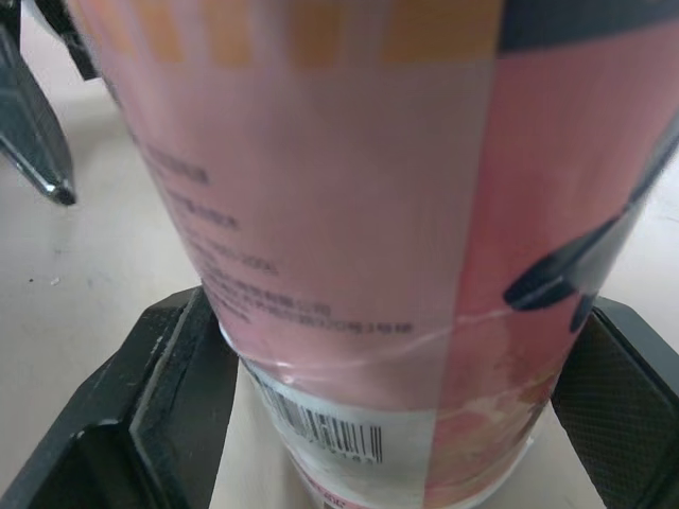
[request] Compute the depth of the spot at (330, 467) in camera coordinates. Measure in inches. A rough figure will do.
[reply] 3 inches.
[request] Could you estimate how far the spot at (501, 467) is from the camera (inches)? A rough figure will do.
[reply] 3 inches.
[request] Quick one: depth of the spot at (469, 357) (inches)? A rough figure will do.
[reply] 2 inches.
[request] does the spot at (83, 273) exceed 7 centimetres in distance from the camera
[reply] Yes.
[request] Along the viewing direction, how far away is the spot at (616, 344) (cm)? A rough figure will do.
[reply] 6 centimetres.
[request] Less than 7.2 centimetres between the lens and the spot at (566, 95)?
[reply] Yes.
